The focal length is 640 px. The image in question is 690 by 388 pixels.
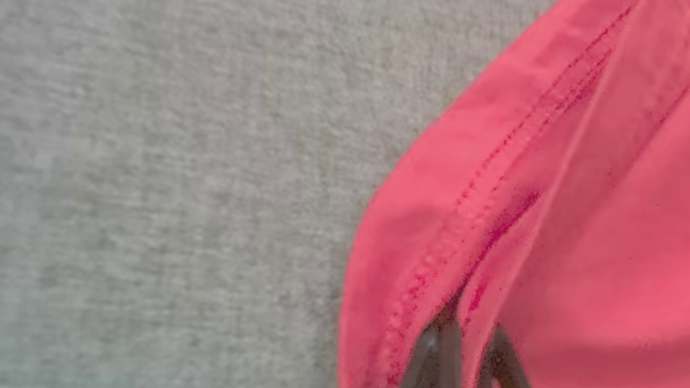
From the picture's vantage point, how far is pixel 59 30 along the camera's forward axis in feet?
0.33

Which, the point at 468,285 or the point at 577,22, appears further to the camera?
the point at 577,22

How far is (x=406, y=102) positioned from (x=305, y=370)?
50mm

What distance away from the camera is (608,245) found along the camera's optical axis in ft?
0.36

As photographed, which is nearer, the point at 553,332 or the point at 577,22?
the point at 553,332

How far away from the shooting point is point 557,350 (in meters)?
0.10

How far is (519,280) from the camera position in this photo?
0.327ft

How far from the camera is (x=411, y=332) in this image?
3.70 inches

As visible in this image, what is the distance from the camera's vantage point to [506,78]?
120 millimetres

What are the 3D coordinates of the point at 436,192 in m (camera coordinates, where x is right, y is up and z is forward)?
(0.015, 0.000, 0.106)

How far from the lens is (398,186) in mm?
105

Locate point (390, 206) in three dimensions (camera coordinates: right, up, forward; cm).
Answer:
(0.7, -0.2, 10.3)

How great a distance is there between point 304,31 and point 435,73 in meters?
0.02

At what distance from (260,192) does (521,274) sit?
0.04m

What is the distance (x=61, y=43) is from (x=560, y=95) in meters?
0.08

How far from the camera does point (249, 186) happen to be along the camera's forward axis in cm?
10.0

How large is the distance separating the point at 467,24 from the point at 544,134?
28 mm

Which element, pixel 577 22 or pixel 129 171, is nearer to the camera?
pixel 129 171

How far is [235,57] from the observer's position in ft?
0.35

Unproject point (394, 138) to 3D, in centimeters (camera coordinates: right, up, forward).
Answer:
(0.9, 0.9, 11.1)
